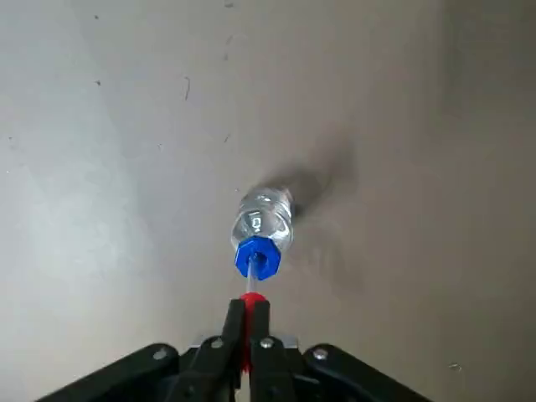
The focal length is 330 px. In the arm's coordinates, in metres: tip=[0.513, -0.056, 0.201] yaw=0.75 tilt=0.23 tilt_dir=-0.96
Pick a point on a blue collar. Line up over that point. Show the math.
Blue collar: pixel (255, 257)
Spot straight below the gripper: (264, 210)
Error right in the image ≈ -0.004 m
Error up in the image ≈ -0.018 m
Image right, in the arm's axes = (cos(yaw), sin(yaw)) = (cos(0.75), sin(0.75)) = (0.732, 0.682)
Image up, in the arm's axes = (-sin(yaw), cos(yaw)) = (-0.682, 0.732)
Move = error right × image right + error up × image up = -0.004 × (0.732, 0.682) + (-0.018) × (-0.682, 0.732) = (0.009, -0.016) m
New position = tip + move = (0.513, -0.056) + (0.009, -0.016) = (0.522, -0.072) m
Distance to move = √(0.009² + (-0.016)²) = 0.018 m
Lined up before the move (within 0.02 m)? 0.018 < 0.02, so yes
